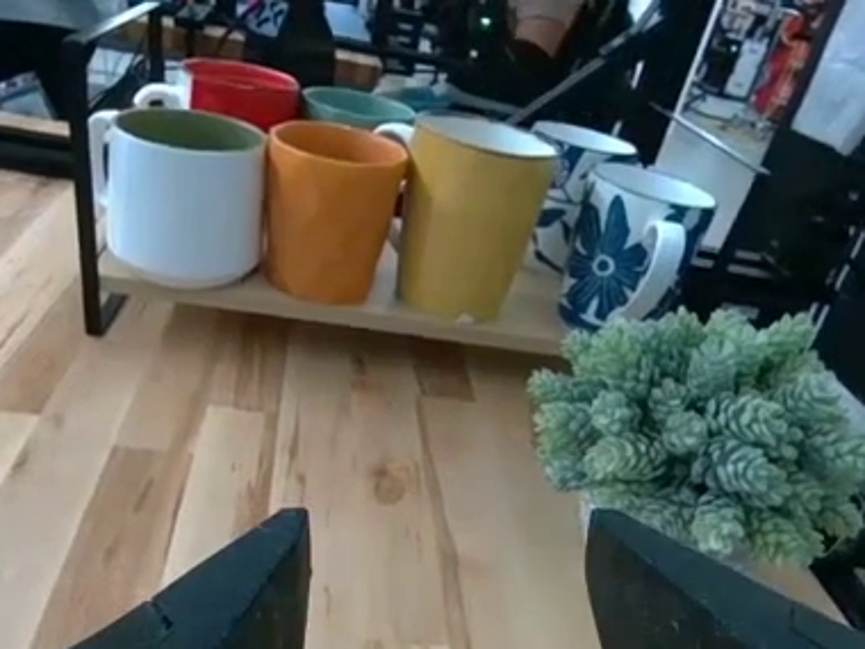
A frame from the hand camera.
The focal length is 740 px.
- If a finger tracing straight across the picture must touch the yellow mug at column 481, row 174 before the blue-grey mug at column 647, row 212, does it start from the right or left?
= left
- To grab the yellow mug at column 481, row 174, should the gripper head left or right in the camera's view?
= right
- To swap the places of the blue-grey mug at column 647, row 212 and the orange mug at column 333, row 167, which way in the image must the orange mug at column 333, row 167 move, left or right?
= right
